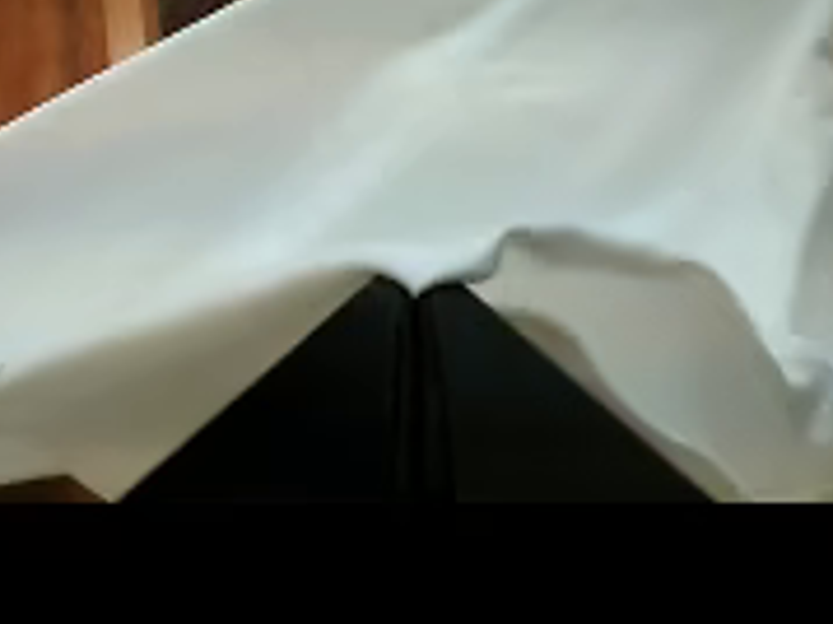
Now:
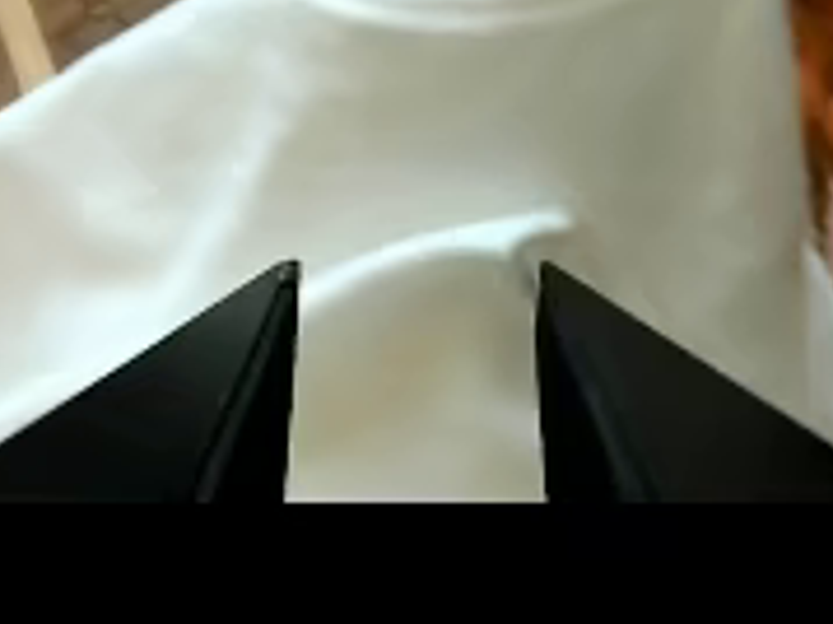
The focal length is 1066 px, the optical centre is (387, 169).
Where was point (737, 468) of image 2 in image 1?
on the gripper
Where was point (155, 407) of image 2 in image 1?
on the gripper
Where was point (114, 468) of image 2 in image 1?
on the gripper
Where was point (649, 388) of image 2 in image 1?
on the gripper
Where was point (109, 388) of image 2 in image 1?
on the gripper
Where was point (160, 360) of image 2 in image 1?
on the gripper
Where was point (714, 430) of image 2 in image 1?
on the gripper
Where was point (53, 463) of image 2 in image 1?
on the gripper
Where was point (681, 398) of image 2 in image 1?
on the gripper
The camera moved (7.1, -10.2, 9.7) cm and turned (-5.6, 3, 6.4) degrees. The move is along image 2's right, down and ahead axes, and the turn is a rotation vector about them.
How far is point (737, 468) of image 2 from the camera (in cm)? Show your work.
Same point in image 1: it moves with the camera, so can't triangulate
Depth ≈ 10.3 cm
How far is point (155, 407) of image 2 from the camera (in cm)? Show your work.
Same point in image 1: it moves with the camera, so can't triangulate
Depth ≈ 11.5 cm
